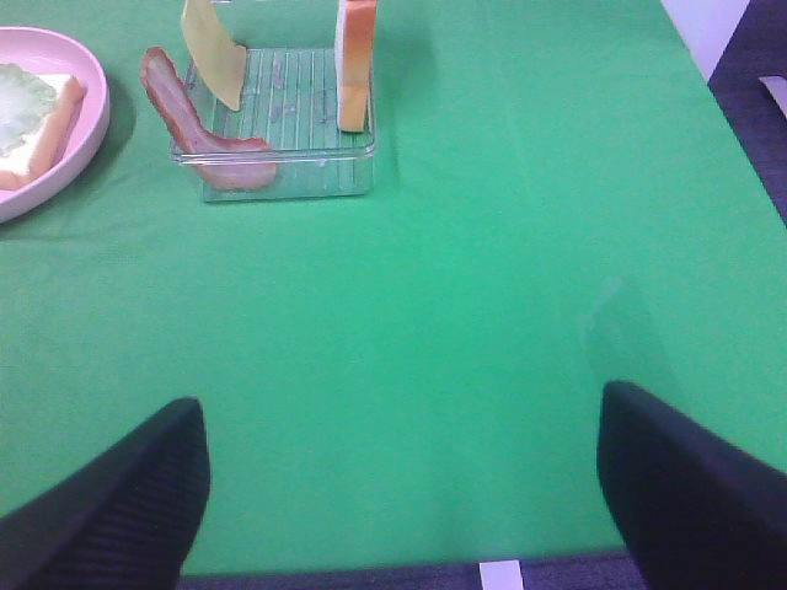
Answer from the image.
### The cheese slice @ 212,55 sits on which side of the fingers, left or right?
left

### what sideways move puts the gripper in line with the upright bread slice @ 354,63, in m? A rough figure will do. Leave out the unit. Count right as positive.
-0.02

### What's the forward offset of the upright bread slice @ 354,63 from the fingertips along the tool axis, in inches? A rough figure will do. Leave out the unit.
13

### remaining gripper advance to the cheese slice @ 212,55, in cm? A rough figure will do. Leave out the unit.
40

